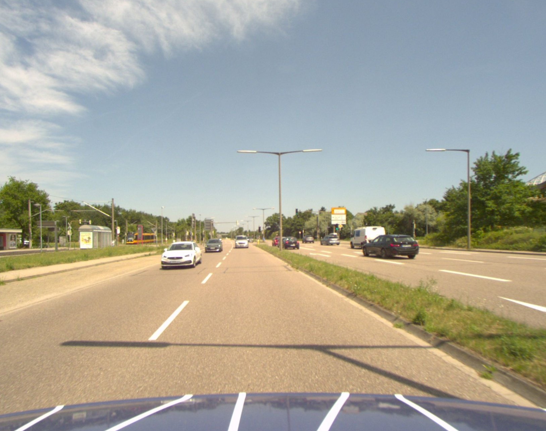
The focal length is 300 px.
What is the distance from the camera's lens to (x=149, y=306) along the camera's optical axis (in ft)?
24.2

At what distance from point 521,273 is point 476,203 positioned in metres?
24.7

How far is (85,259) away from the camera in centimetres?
1855

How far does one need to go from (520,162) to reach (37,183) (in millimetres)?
61042

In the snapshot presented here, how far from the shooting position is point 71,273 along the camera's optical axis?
549 inches

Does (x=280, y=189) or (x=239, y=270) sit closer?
(x=239, y=270)

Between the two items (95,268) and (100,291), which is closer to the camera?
(100,291)

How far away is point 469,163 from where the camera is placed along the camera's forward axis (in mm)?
28964

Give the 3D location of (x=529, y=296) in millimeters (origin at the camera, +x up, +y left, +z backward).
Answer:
(-2027, -6174, -7977)

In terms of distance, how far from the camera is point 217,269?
15788 mm

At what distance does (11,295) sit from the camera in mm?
8571

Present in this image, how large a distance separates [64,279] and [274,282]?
9017 millimetres

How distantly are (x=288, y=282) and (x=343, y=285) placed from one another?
8.17ft

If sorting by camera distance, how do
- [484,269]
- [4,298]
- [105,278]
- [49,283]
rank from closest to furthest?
[4,298] < [49,283] < [105,278] < [484,269]

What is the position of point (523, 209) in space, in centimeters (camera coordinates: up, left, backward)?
(34, -2231, -3016)

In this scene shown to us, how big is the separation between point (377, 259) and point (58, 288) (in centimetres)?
1750

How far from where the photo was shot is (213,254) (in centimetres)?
3017

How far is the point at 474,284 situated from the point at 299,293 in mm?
5496

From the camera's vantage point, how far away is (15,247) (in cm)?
3652

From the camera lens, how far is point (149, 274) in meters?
14.2

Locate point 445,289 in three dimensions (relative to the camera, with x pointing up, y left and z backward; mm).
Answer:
(-2143, -4781, -8974)

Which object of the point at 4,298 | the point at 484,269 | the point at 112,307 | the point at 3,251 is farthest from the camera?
the point at 3,251

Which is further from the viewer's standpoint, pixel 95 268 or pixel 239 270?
pixel 95 268
